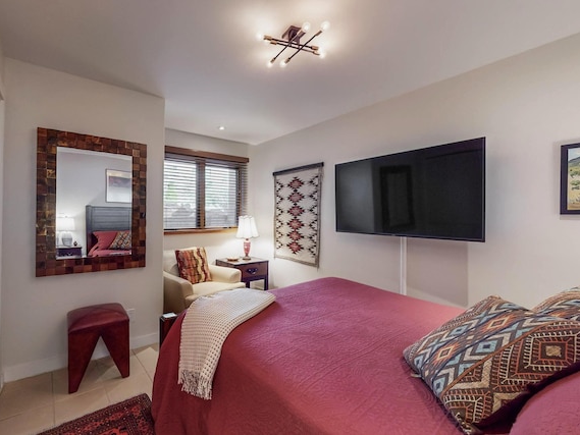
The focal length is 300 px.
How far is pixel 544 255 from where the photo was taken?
2091mm

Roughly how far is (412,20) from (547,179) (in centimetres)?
139

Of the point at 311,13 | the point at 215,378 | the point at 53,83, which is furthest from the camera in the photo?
the point at 53,83

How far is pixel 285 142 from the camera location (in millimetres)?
4130

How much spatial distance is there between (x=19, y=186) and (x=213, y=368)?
2108mm

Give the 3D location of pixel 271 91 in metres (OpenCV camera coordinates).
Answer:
(-0.18, -1.16, 2.71)

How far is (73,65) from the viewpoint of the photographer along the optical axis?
219 centimetres

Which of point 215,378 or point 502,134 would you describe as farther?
point 502,134

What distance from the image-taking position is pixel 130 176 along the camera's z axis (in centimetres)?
262

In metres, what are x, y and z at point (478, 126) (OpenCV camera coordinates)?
(1.47, -0.71, 2.39)

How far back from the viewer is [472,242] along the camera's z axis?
2436 mm

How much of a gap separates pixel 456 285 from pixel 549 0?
193cm

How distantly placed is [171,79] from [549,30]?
264 centimetres

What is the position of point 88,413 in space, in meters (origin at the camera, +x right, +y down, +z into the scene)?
(-1.28, 1.24, 1.81)

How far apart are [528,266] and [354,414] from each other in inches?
78.4

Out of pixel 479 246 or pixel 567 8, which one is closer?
pixel 567 8

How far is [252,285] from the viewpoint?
451cm

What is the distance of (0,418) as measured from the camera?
5.68ft

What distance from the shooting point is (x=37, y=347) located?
7.26 ft

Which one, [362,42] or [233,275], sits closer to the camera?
[362,42]

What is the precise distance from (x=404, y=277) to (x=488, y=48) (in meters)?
1.90

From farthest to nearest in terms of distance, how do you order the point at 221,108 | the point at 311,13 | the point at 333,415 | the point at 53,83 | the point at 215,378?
the point at 221,108, the point at 53,83, the point at 311,13, the point at 215,378, the point at 333,415

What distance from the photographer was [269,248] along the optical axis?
4.41 meters
